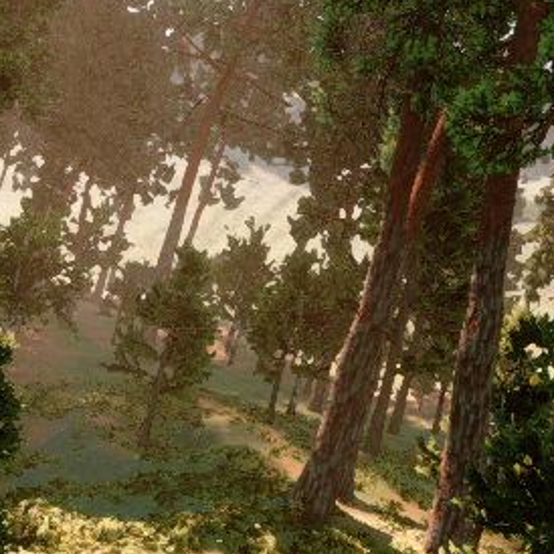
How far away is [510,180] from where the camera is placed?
1312cm

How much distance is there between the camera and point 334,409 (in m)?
16.1

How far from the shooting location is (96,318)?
5404cm

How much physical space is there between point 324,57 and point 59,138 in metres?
35.0

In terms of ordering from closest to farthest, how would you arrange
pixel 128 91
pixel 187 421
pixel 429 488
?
pixel 429 488
pixel 187 421
pixel 128 91

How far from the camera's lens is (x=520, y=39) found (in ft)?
44.6

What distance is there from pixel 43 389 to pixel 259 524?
23090mm

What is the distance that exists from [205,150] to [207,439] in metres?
25.7

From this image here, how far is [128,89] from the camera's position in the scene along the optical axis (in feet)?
157

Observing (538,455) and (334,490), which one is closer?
(538,455)

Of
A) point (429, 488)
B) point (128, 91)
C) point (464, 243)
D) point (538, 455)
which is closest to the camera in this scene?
point (538, 455)

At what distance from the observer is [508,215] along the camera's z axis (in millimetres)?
13099

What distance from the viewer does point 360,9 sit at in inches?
539

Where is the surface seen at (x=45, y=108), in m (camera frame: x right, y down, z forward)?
(-12.40, -8.98, 32.72)

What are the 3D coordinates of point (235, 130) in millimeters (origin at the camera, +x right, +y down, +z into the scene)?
(-4397, -14371, 62695)

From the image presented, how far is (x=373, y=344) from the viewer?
16008mm

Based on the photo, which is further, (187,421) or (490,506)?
(187,421)

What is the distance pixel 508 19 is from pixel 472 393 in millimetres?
9174

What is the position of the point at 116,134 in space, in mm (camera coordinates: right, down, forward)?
(-12506, -10941, 47967)

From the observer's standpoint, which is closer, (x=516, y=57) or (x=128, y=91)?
(x=516, y=57)

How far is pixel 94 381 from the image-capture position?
3672 cm

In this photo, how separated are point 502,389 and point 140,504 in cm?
1049

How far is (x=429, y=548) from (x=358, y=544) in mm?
2544
